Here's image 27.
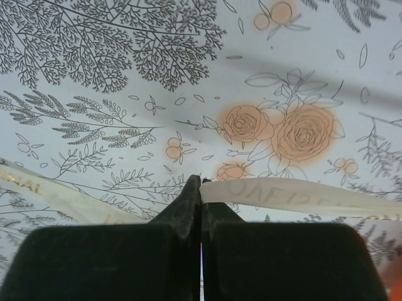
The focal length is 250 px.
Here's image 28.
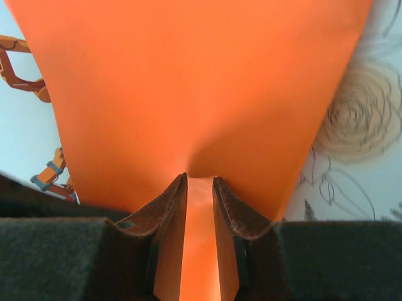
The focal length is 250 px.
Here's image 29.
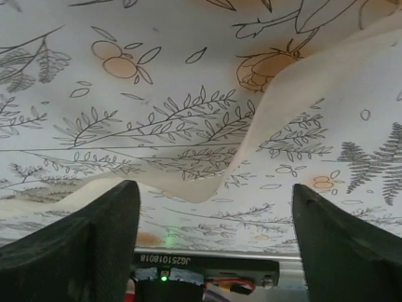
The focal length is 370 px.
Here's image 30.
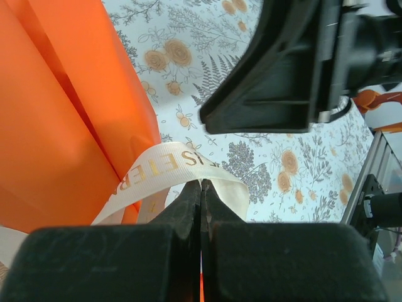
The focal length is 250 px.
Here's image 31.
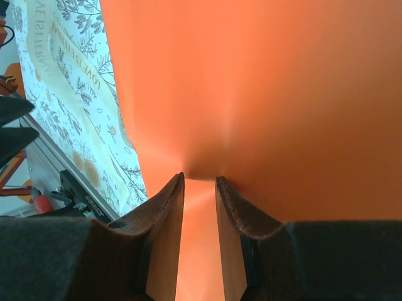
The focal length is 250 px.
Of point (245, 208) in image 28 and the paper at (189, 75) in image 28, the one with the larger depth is the paper at (189, 75) in image 28.
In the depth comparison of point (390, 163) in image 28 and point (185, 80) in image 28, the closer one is point (390, 163) in image 28.
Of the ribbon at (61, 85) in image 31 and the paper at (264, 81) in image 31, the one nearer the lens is the paper.
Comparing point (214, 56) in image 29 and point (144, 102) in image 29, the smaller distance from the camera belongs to point (214, 56) in image 29.
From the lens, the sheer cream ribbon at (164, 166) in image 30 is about 0.134 meters away.
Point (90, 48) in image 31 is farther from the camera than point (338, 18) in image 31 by 0.143 meters.
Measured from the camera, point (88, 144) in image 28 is 0.179 meters away.
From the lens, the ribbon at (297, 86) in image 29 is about 0.111 meters away.
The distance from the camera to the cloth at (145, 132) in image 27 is 0.168 meters.
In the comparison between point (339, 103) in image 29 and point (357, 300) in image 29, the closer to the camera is point (357, 300) in image 29.
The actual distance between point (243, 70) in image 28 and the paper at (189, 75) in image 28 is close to 0.034 meters.
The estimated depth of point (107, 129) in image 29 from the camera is 0.145 meters.
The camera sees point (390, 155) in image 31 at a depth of 0.104 meters.
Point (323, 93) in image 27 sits 0.154 meters from the camera.
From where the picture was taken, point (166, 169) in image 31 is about 0.173 meters away.
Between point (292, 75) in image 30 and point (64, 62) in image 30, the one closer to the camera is point (64, 62) in image 30.
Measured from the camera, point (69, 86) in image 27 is 0.154 meters away.
